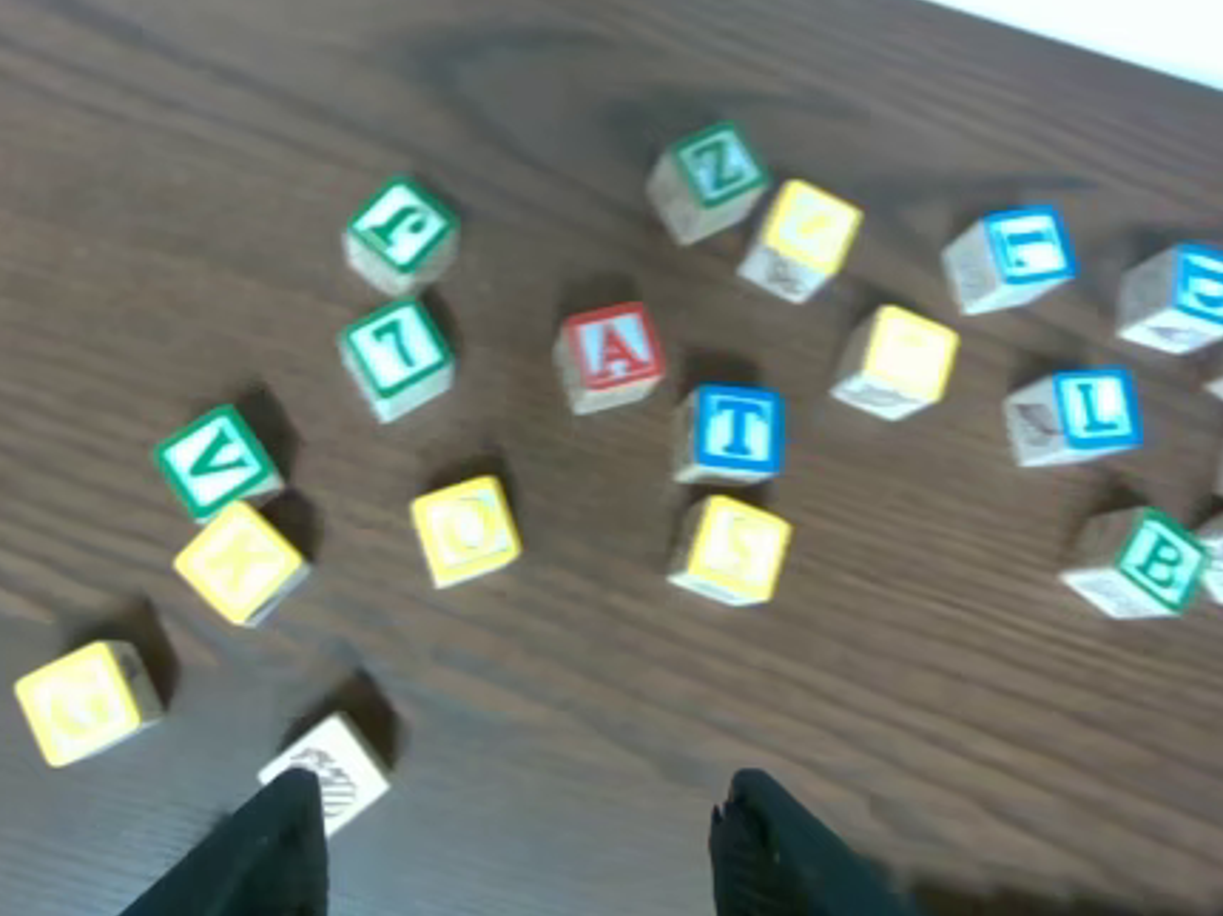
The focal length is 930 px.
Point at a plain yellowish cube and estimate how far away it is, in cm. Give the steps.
Location: (243, 567)
Opposite edges: (204, 529), (277, 601)
Size in the image = √((277 - 204)² + (601 - 529)²) = 103 px
Physical size ≈ 3.4 cm
Depth = focal length · physical size / size in the image = 930 · 3.4 / 103 = 30.7 cm
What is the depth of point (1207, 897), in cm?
34.6
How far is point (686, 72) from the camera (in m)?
0.385
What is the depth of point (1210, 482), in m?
0.377
